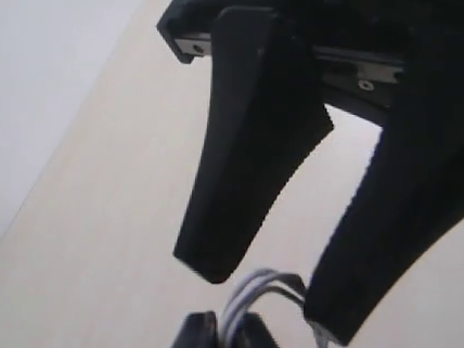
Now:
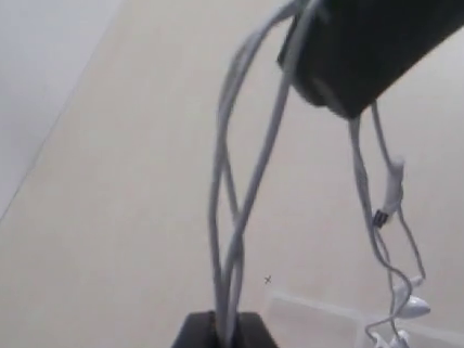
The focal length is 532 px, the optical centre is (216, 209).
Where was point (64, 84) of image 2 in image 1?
[16, 193]
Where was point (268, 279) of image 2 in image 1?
out of view
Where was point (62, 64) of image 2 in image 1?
[15, 175]
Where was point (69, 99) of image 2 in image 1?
[21, 208]
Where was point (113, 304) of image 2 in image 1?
out of view
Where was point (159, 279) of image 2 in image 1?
out of view
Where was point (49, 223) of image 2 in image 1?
out of view
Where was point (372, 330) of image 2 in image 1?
out of view
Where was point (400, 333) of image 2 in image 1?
out of view
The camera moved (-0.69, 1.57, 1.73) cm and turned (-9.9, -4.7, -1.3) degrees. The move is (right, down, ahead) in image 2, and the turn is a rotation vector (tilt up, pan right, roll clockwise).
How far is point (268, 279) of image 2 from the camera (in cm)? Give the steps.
In image 1: out of view, so can't triangulate
Depth by eye ≈ 53.8 cm
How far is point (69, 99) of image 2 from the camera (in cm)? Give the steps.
In image 1: (21, 208)
Lens distortion: small
With the camera's turn undone = (21, 208) rotated by (9.9, 4.7, 1.3) degrees = (68, 112)
Parallax in y = 112 − 99 = 13 px
Pixels from centre = 112 − 209 = -97 px
Depth = (focal length × move down − pixels from centre × move ahead) ÷ parallax = (532 × 1.57 − (-97) × 1.73) ÷ 13 = (835.24 − (-167.81)) ÷ 13 = 1003.05 ÷ 13 = 77.2 cm
